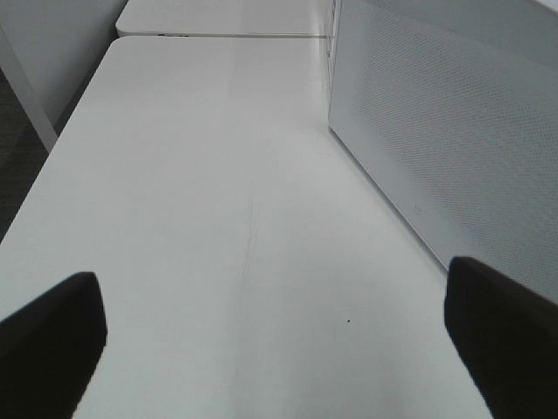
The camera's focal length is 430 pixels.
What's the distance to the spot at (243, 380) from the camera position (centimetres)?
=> 35.8
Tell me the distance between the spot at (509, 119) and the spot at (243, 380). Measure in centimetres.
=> 27.8
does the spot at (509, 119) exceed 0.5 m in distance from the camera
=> no
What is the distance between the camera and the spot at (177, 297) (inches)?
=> 16.0
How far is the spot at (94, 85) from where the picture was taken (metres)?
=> 0.623
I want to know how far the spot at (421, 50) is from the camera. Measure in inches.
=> 13.5
